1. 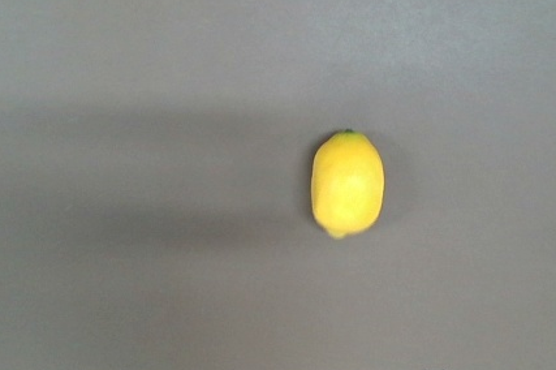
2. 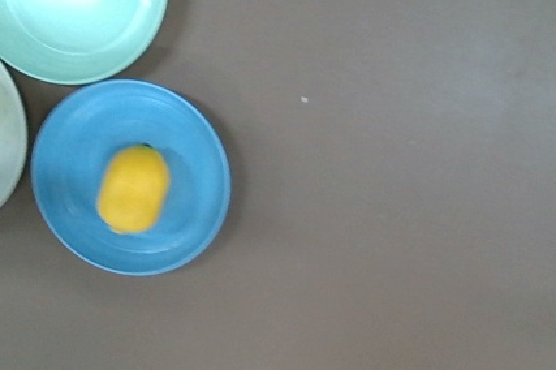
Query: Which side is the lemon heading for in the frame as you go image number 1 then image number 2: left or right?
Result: left
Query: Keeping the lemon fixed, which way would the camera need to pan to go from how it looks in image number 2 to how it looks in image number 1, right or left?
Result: left
